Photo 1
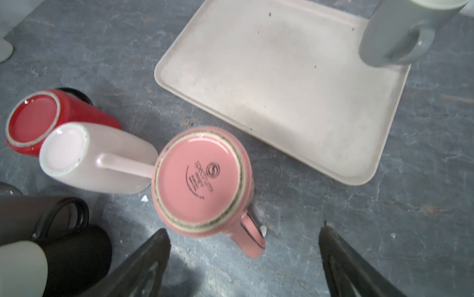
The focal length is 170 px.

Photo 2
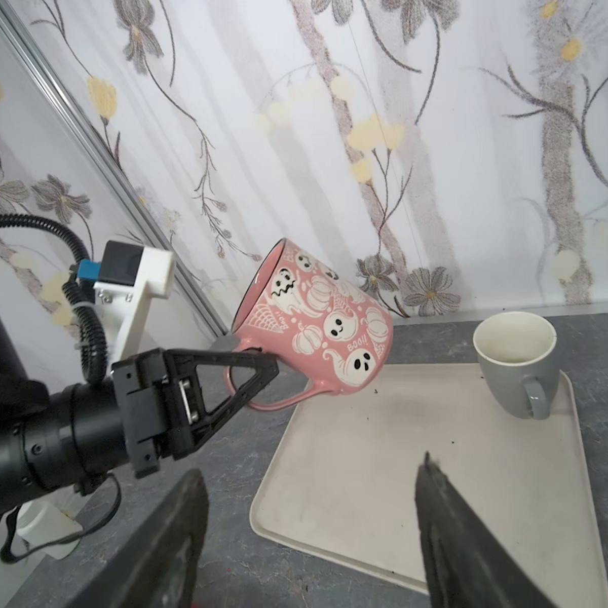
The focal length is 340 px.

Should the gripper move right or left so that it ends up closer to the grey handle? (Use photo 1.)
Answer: Right
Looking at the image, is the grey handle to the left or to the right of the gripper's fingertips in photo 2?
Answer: Right
